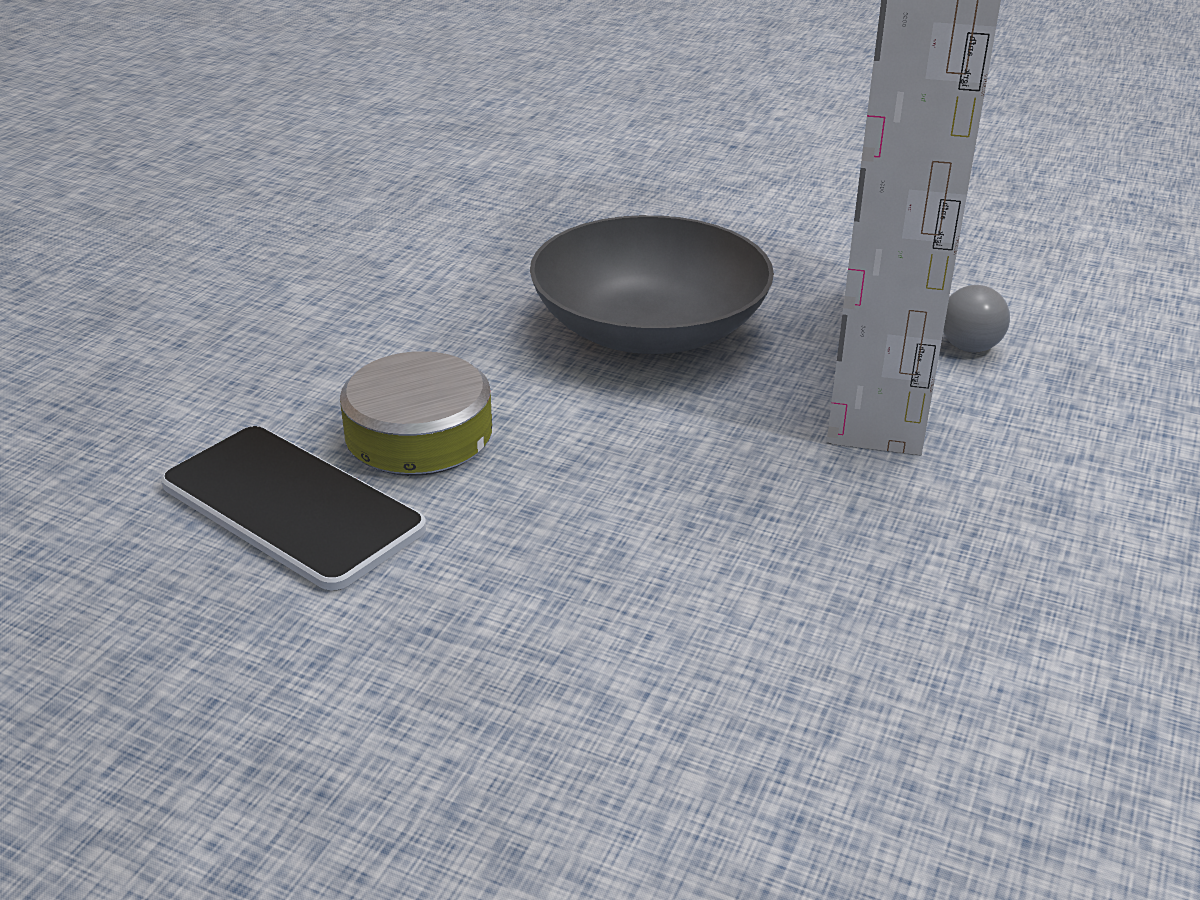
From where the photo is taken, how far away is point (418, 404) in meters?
0.74

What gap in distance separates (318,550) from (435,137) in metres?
0.57

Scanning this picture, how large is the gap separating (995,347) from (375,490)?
1.355 ft

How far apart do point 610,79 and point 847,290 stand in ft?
2.06

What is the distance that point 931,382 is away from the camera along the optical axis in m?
0.73

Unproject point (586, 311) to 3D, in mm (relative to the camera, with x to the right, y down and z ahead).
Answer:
(-9, -92, 891)

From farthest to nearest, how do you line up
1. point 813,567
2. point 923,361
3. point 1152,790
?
point 923,361 → point 813,567 → point 1152,790

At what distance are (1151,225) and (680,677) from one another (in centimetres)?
61.5

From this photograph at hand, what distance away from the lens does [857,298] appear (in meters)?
0.72

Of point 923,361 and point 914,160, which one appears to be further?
point 923,361

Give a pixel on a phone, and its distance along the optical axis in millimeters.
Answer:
(295, 506), 709 millimeters

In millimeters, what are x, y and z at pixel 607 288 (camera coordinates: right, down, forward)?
(5, -110, 913)

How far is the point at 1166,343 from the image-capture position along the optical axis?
0.87 metres

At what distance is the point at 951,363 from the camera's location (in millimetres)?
847

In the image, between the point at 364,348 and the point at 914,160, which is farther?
the point at 364,348

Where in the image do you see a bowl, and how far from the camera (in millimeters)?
(651, 282), 921 millimeters

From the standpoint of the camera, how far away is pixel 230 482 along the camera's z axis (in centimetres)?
72.7

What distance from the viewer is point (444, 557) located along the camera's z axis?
688 mm

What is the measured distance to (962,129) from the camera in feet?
2.14
